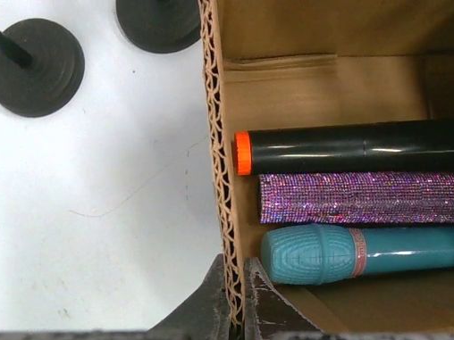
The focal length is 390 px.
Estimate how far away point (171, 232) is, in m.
0.39
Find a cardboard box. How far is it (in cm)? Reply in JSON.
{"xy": [315, 62], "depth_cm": 30.4}
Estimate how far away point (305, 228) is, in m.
0.27
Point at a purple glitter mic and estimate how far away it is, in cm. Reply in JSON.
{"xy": [356, 198], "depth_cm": 27.7}
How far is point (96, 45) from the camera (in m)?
0.42
